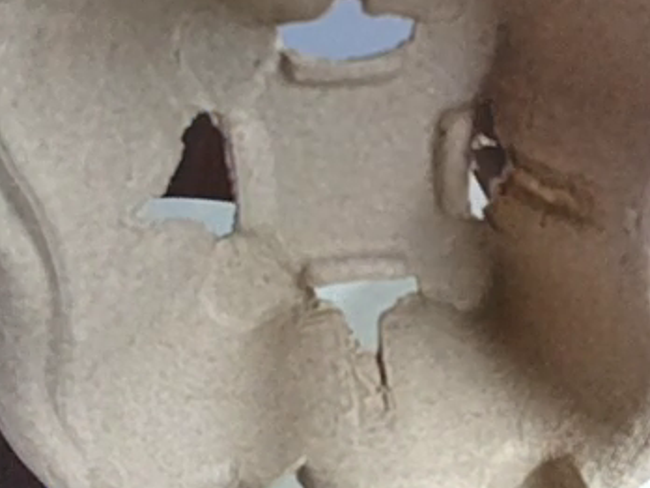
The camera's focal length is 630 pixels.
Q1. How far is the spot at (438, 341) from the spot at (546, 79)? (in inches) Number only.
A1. 2

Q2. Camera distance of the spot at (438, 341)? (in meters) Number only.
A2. 0.10

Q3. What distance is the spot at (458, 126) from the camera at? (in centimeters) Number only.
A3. 10

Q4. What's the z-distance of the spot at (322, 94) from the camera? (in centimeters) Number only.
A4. 10

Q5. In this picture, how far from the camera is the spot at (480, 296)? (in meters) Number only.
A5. 0.11

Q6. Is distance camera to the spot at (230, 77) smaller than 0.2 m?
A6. yes

